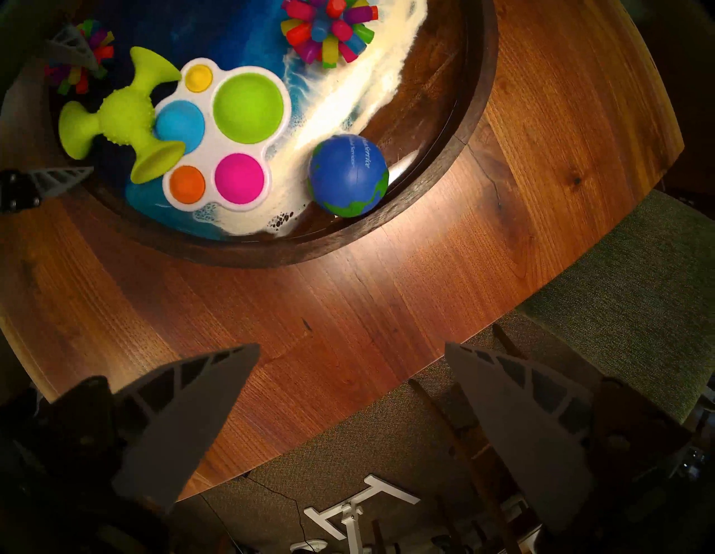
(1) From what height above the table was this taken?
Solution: 27.4 centimeters
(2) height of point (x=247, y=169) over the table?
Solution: 2.0 centimeters
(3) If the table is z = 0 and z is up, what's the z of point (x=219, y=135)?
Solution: 1.9 centimeters
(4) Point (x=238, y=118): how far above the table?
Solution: 2.8 centimeters
